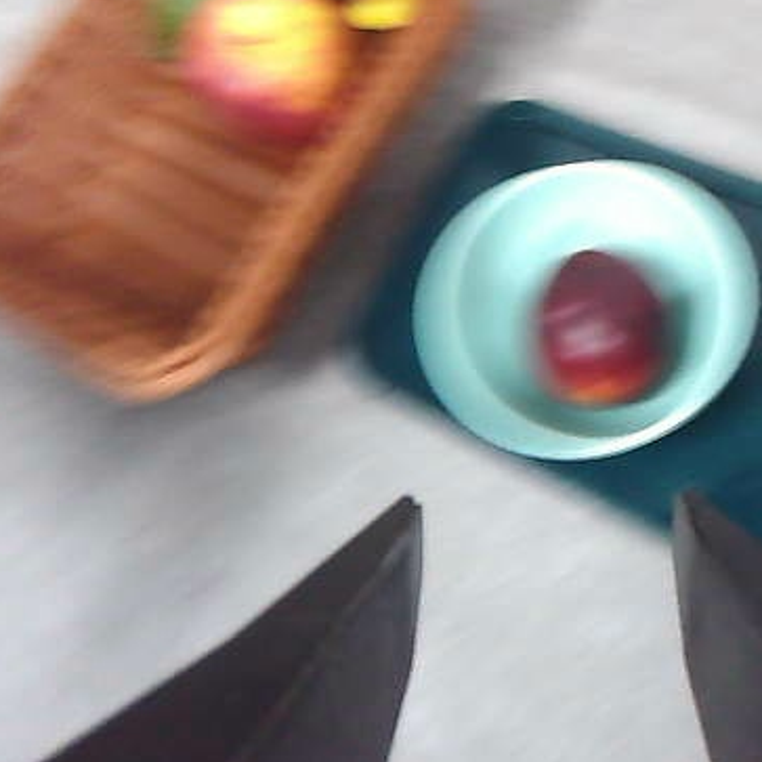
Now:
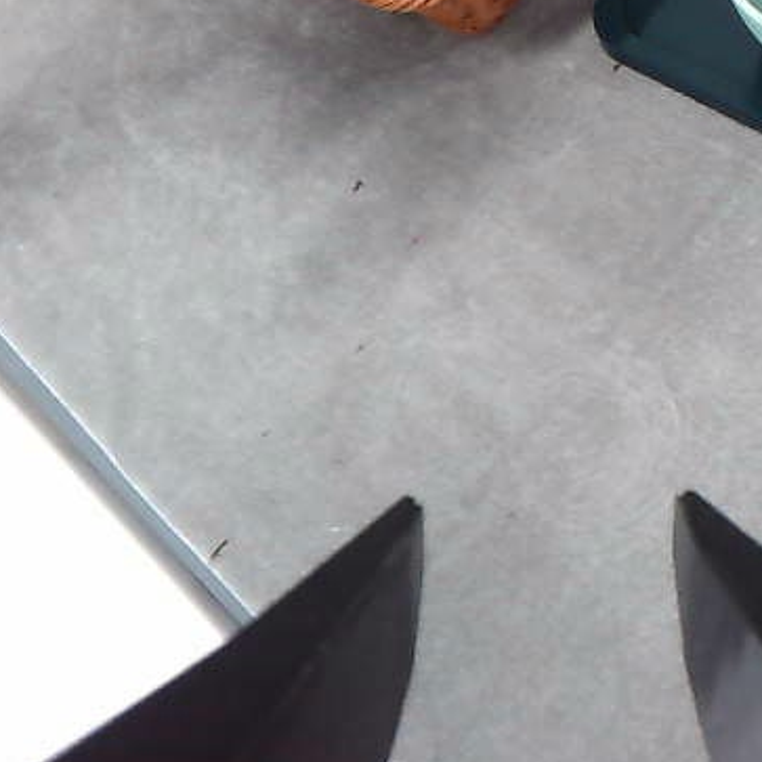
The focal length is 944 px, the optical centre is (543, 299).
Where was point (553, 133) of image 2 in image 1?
[323, 469]
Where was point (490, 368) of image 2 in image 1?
hidden
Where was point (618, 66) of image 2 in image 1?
[377, 398]
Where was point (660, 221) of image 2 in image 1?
[429, 559]
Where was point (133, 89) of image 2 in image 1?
out of view
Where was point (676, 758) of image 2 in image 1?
out of view
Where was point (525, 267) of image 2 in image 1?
hidden
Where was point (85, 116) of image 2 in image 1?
out of view
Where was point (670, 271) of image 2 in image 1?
[443, 611]
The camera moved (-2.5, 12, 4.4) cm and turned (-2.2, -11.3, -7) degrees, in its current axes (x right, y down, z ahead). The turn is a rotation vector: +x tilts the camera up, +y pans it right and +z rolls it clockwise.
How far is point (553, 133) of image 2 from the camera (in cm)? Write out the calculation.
Same point in image 1: (323, 469)
Lens distortion: small
Corrected for the turn = (323, 469) rotated by (2.2, 11.3, 7) degrees = (497, 412)
Parallax in y = 412 - 133 = 279 px
Pixels from centre = 412 - 299 = 113 px
Depth = (focal length * move down - pixels from centre * move ahead) / parallax = (944 * 12 - 113 * 4.4) / 279 = (11328 - 497.2) / 279 = 10830.8 / 279 = 38.8 cm
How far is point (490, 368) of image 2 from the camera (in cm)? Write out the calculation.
Same point in image 1: hidden, so can't triangulate
Estimated depth ≈ 35.1 cm
